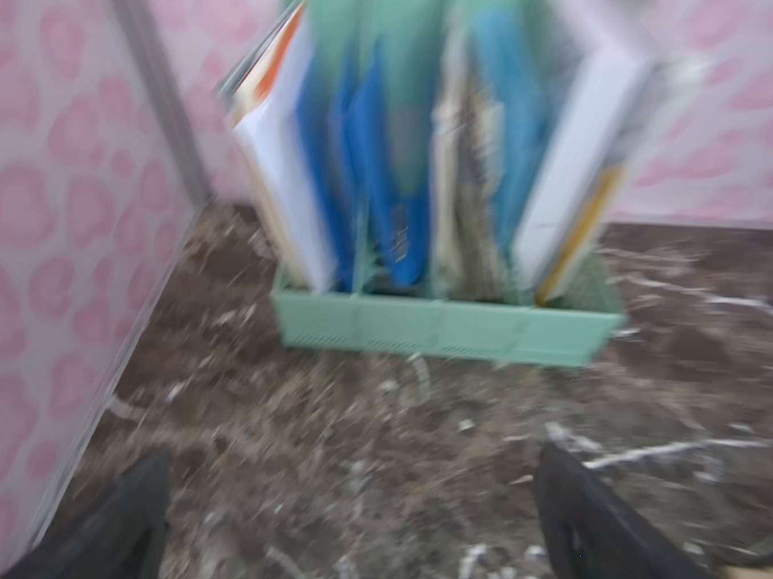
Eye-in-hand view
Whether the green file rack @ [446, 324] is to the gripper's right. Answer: yep
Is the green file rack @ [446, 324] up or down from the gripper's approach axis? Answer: Move the gripper down.
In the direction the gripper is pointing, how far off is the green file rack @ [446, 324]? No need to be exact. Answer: Still 245 mm.
